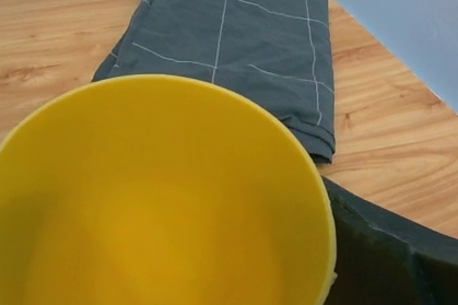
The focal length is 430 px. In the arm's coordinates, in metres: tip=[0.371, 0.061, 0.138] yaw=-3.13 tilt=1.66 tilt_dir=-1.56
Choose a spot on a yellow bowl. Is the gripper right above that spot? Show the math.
Yellow bowl: pixel (154, 233)
Going straight down, the gripper lands at: (160, 174)
Offset right in the picture ≈ -0.002 m
Offset up in the picture ≈ -0.013 m
Picture right, in the arm's axes = (cos(yaw), sin(yaw)) = (cos(-3.13), sin(-3.13)) = (-1.000, -0.012)
Picture up, in the arm's axes = (-sin(yaw), cos(yaw)) = (0.012, -1.000)
Move = offset right × picture right + offset up × picture up = -0.002 × (-1.000, -0.012) + (-0.013) × (0.012, -1.000) = (0.002, 0.013) m
New position = tip + move = (0.371, 0.061) + (0.002, 0.013) = (0.373, 0.074) m
Distance to move = √(0.002² + 0.013²) = 0.013 m
Lined up (within 0.02 m)? 0.013 < 0.02, so yes
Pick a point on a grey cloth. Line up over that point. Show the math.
Grey cloth: pixel (244, 31)
Going straight down, the gripper lands at: (160, 174)
Offset right in the picture ≈ 0.071 m
Offset up in the picture ≈ 0.240 m
Picture right, in the arm's axes = (cos(yaw), sin(yaw)) = (cos(-3.13), sin(-3.13)) = (-1.000, -0.012)
Picture up, in the arm's axes = (-sin(yaw), cos(yaw)) = (0.012, -1.000)
Move = offset right × picture right + offset up × picture up = 0.071 × (-1.000, -0.012) + 0.240 × (0.012, -1.000) = (-0.068, -0.241) m
New position = tip + move = (0.371, 0.061) + (-0.068, -0.241) = (0.303, -0.180) m
Distance to move = √((-0.068)² + (-0.241)²) = 0.250 m
Lined up before moving (within 0.02 m)? 0.250 ≥ 0.02, so no
